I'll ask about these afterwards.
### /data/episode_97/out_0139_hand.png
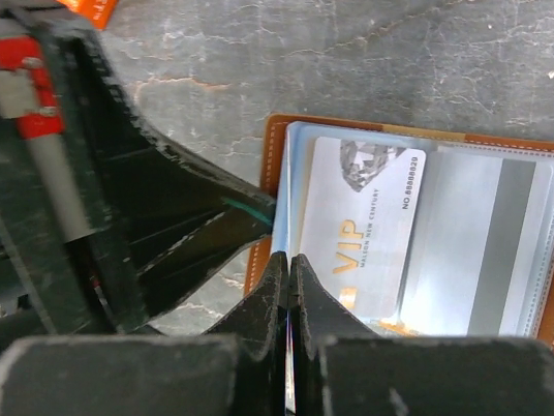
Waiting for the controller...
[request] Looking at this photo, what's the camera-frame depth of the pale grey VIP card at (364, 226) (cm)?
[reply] 18.2
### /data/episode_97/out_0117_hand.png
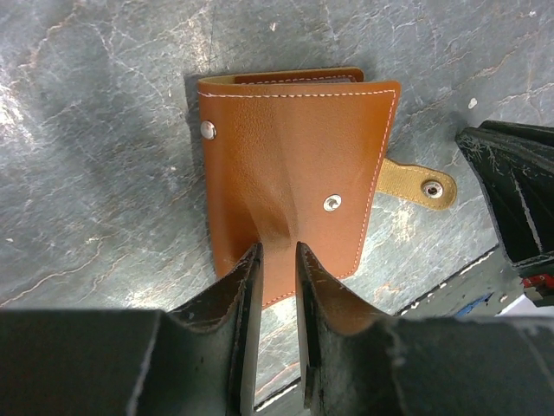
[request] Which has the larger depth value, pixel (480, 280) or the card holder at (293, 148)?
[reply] pixel (480, 280)
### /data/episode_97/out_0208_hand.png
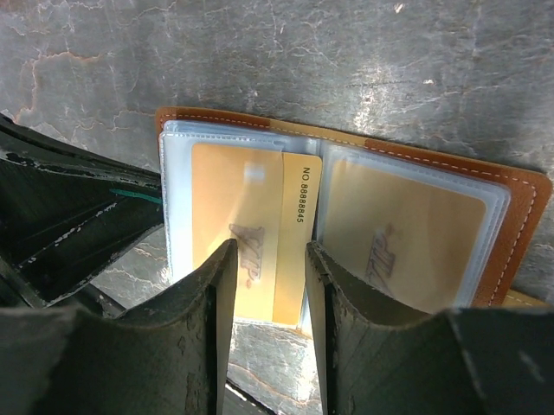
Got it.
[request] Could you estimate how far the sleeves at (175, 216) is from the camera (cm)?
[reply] 15.8
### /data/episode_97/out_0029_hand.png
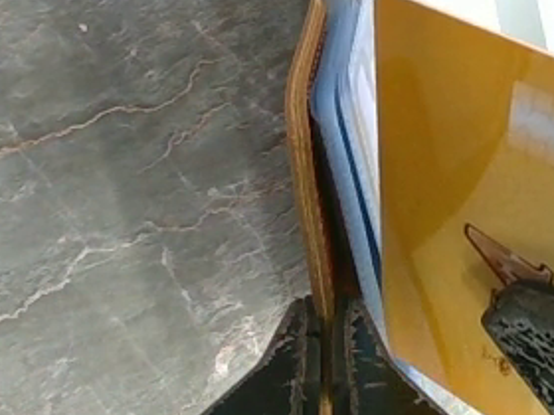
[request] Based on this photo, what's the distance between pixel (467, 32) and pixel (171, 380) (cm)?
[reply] 14.1
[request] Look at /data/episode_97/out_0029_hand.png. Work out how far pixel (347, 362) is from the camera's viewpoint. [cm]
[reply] 10.8
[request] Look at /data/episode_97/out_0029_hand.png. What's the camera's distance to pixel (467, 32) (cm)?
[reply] 10.1
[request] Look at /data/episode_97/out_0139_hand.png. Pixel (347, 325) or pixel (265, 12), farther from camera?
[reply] pixel (265, 12)
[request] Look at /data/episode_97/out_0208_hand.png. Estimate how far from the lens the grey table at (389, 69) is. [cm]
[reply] 11.7
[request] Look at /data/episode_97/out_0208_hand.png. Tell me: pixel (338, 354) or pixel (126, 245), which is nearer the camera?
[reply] pixel (338, 354)
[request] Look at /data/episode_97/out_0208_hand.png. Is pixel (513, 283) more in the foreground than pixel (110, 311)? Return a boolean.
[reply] true
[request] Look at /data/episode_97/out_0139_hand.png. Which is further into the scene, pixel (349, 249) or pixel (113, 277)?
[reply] pixel (349, 249)
